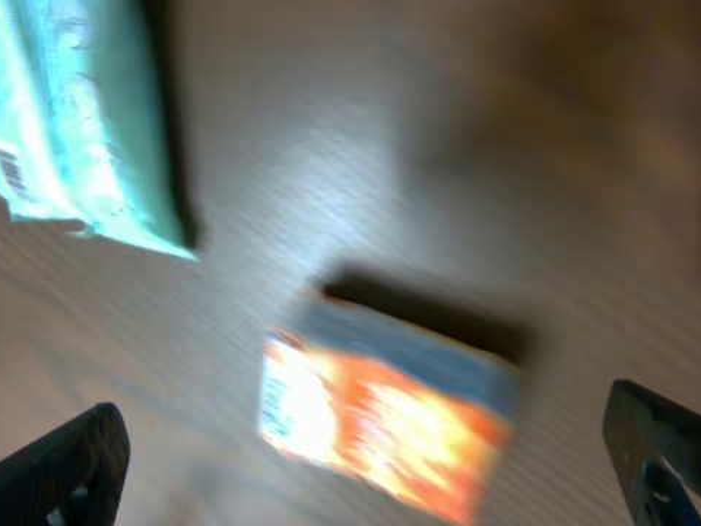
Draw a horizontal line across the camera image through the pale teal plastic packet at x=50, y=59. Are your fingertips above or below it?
Below
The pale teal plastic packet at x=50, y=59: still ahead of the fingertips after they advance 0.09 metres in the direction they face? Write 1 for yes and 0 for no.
0
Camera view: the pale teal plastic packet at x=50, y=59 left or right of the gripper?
Left
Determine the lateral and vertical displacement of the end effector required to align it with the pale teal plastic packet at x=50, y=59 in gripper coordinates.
0.086 metres left, 0.068 metres up
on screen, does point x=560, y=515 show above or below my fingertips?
Below
